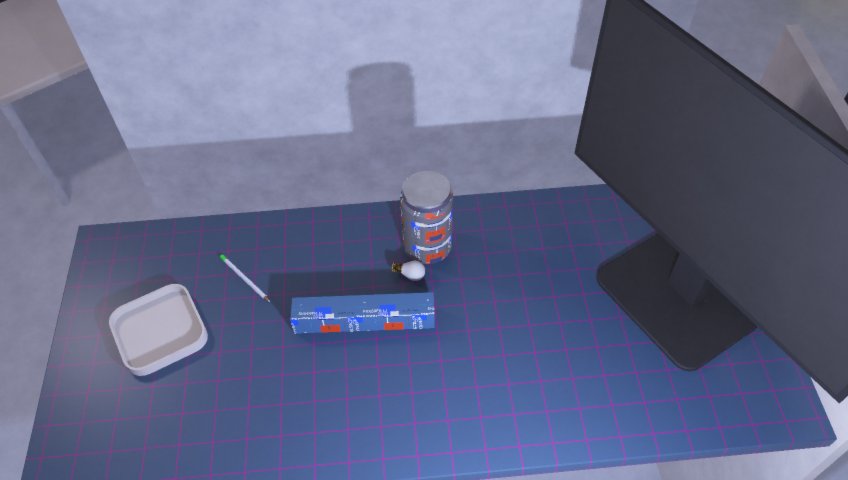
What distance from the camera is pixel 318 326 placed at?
3.851 ft

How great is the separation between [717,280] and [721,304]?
0.397ft

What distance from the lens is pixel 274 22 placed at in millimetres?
1414

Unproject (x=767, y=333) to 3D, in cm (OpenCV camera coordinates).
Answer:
(47.8, 13.0, 105.4)

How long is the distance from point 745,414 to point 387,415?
52.0cm

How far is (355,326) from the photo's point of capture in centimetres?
117.8

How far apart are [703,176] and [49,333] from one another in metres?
1.835

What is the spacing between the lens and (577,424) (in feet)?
3.586

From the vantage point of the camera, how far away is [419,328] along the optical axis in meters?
1.190

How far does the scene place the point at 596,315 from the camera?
1200 mm

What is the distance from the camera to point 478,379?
1.138m

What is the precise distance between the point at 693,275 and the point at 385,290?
48.2 cm

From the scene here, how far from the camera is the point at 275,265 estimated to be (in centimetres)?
126.7

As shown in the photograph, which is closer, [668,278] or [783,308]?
[783,308]

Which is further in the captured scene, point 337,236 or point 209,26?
point 209,26

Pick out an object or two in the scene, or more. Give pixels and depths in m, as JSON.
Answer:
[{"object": "monitor", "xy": [717, 200], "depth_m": 1.016}, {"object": "bulb", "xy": [410, 270], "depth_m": 1.221}]

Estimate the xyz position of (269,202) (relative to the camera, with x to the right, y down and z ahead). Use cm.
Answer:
(-37.3, -9.0, 182.6)

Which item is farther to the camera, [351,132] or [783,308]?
[351,132]
